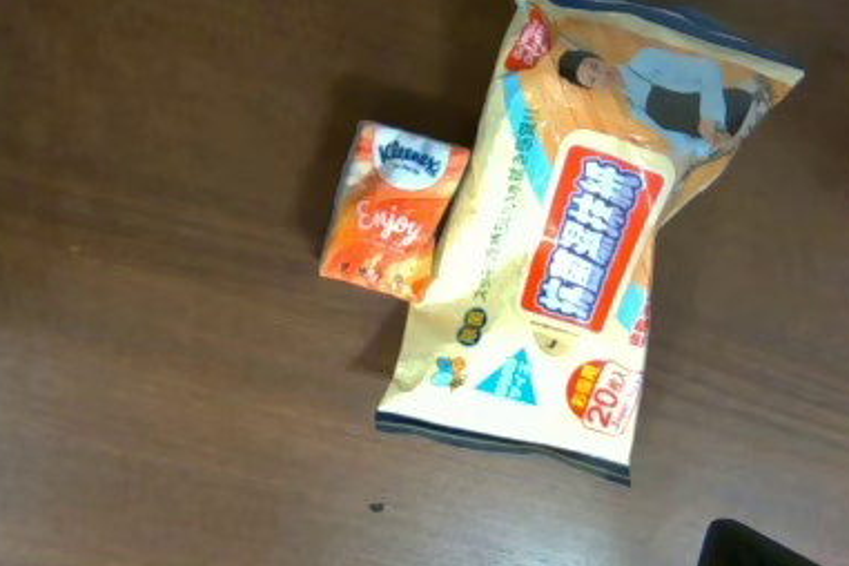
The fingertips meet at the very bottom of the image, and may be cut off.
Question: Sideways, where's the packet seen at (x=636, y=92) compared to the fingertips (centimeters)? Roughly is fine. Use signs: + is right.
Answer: 12

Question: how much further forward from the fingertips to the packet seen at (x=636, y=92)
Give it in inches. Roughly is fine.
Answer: 10

